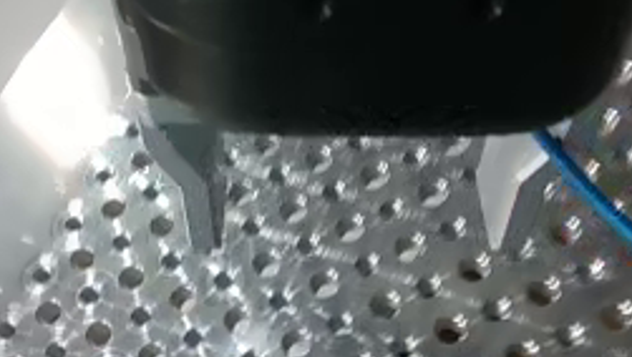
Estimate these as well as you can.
From the lens, the point at (434, 172) is about 0.244 m away.
The point at (144, 260) appears at a camera distance of 0.248 m.
Judging by eye, the point at (545, 219) is 0.229 m from the camera.
